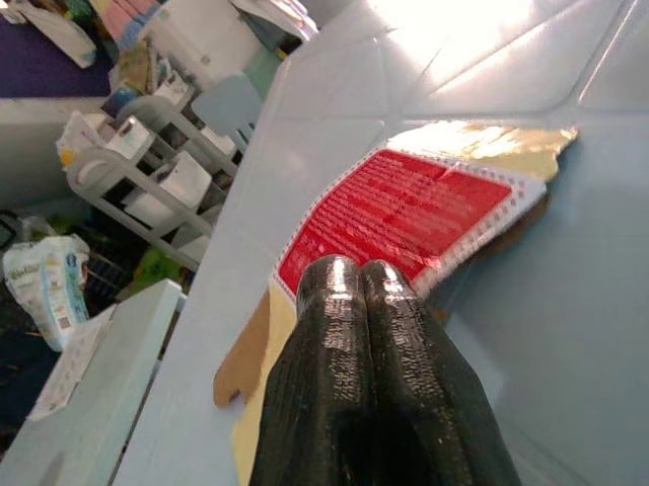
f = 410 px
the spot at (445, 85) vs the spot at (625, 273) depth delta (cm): 13.2
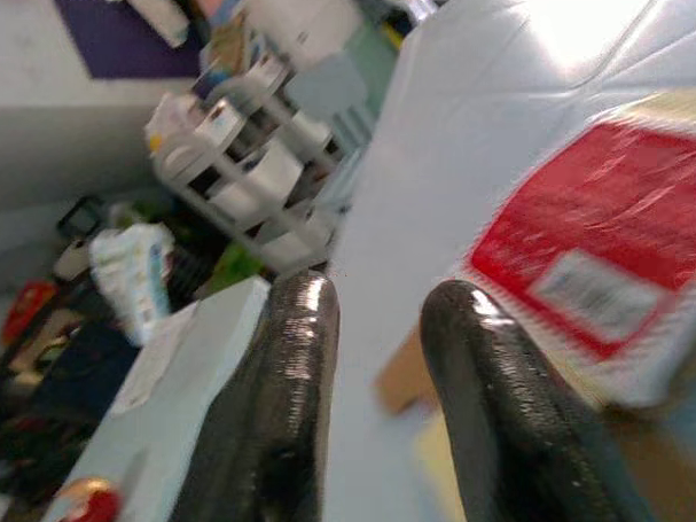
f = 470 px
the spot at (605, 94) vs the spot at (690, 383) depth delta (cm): 10.8
